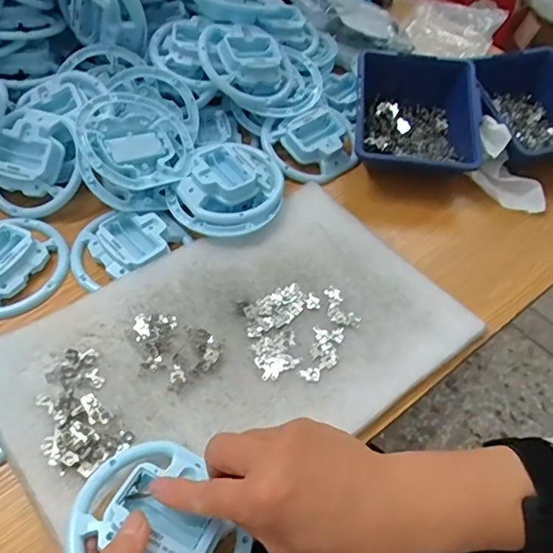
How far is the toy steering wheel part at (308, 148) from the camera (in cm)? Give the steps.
Endpoints: (260, 143), (354, 143)
Actual size ≈ 9.6 cm
Size in the image = 354 − 260 = 94 px
Focal length ≈ 510 px
Distance = focal length × actual size ÷ size in the image = 510 × 9.6 ÷ 94 = 52.1 cm
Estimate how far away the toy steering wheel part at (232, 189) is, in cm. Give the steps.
Endpoints: (166, 191), (283, 191)
Actual size ≈ 10.8 cm
Size in the image = 283 − 166 = 117 px
Distance = focal length × actual size ÷ size in the image = 510 × 10.8 ÷ 117 = 47.1 cm
